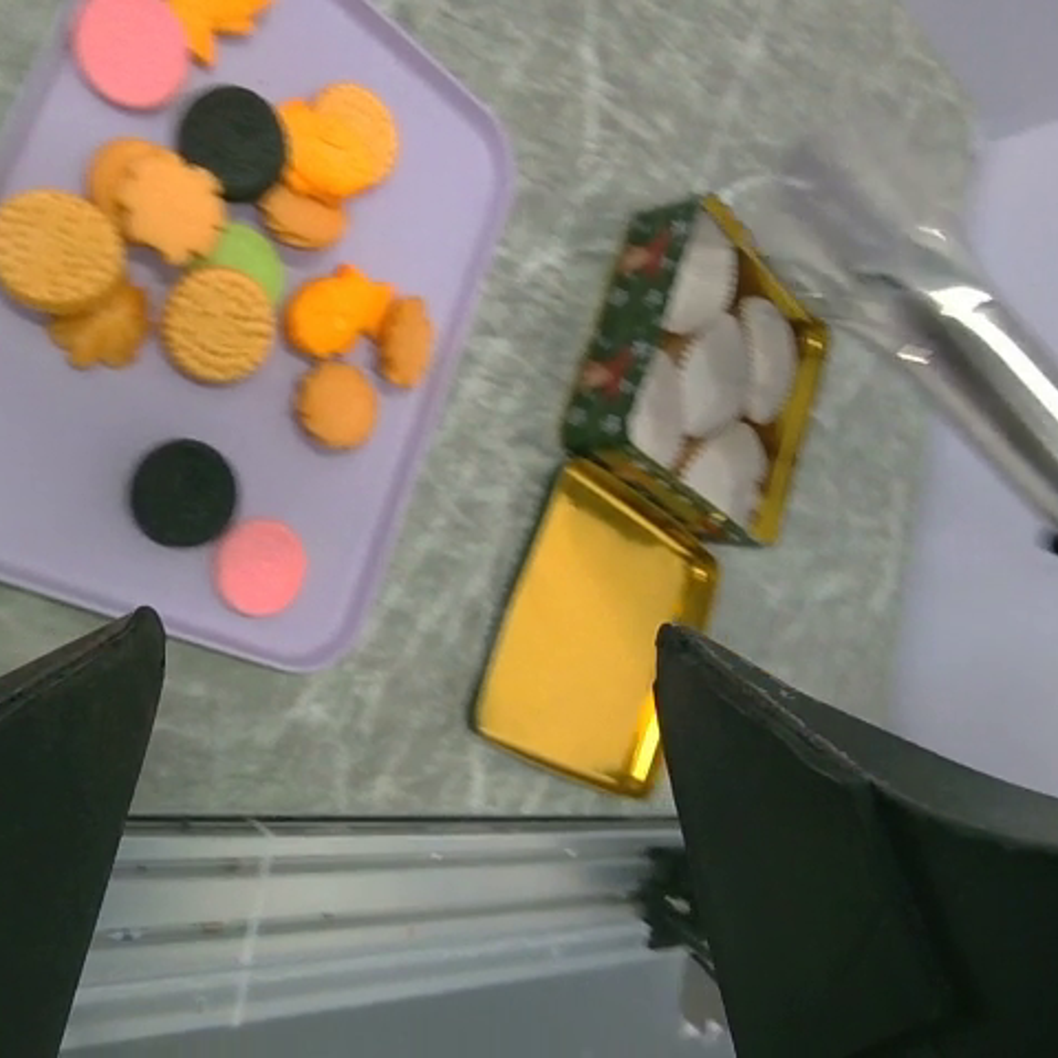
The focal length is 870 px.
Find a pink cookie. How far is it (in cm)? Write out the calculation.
Position in the image: (126, 42)
Opposite edges: (76, 55), (188, 55)
Apparent span = 188 − 76 = 112 px
Real span ≈ 4.3 cm
Depth = focal length × real span ÷ apparent span = 870 × 4.3 ÷ 112 = 33.4 cm
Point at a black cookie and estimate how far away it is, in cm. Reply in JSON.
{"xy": [230, 131], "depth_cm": 35.7}
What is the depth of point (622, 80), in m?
0.53
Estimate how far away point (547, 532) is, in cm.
51.1
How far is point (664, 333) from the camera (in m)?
0.53
